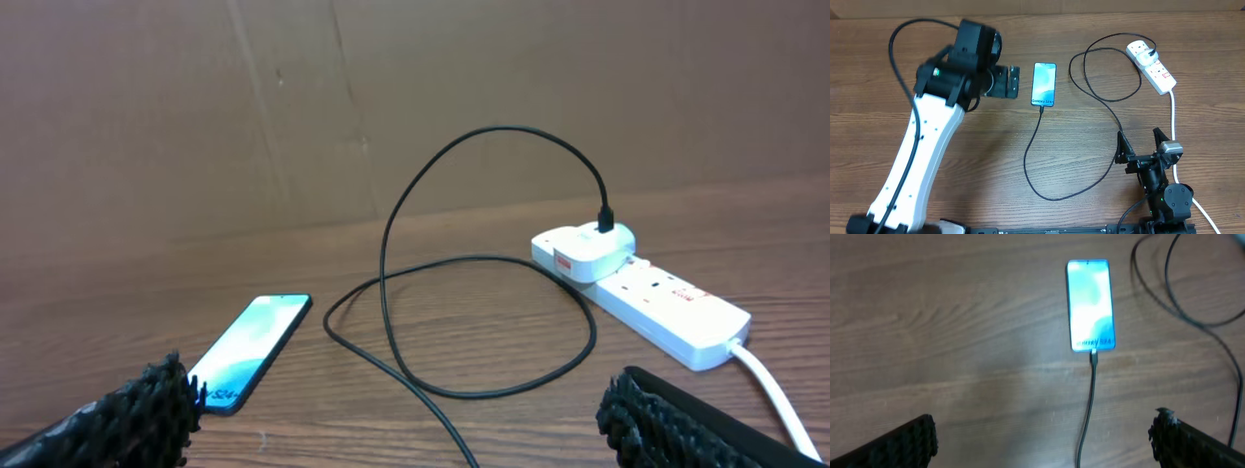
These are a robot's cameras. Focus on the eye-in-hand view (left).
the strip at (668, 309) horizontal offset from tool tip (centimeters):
right 20
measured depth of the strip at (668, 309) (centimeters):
32
